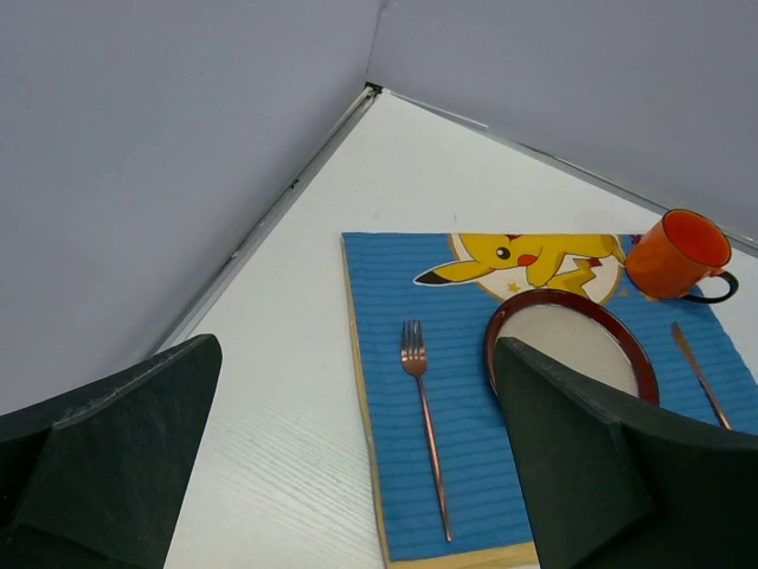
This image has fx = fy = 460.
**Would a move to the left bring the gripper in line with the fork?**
Nope.

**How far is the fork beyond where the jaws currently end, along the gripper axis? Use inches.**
7.5 inches.

